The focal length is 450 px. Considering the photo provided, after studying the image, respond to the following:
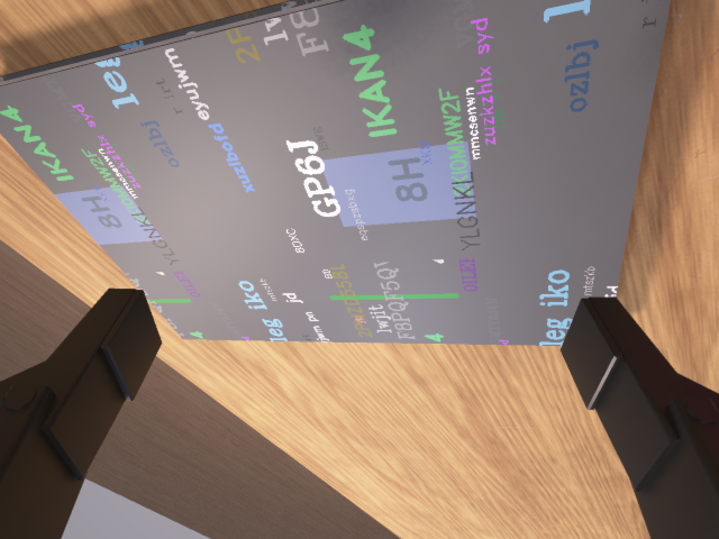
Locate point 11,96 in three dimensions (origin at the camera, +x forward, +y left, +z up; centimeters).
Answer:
(13.9, 10.7, 5.4)

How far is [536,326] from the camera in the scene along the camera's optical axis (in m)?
0.17

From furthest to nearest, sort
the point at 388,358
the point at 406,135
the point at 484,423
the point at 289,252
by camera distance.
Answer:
the point at 484,423
the point at 388,358
the point at 289,252
the point at 406,135

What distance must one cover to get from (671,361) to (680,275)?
2.05 inches

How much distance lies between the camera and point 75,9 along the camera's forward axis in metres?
0.13

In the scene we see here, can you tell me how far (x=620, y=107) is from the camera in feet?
0.34

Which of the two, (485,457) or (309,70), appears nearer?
(309,70)

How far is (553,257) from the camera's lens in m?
0.14

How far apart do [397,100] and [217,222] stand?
0.265 feet

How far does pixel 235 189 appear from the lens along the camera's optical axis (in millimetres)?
148

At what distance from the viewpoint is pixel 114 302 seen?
3.86 inches

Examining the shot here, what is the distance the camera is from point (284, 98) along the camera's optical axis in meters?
0.12

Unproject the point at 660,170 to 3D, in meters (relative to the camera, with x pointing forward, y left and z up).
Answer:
(0.127, -0.085, 0.028)

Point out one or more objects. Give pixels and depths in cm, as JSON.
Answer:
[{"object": "book", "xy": [357, 164], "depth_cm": 13.1}]

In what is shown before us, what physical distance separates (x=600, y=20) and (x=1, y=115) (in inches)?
6.83

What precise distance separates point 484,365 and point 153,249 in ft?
0.51

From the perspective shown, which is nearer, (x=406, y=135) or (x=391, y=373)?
(x=406, y=135)

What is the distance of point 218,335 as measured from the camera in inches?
8.63
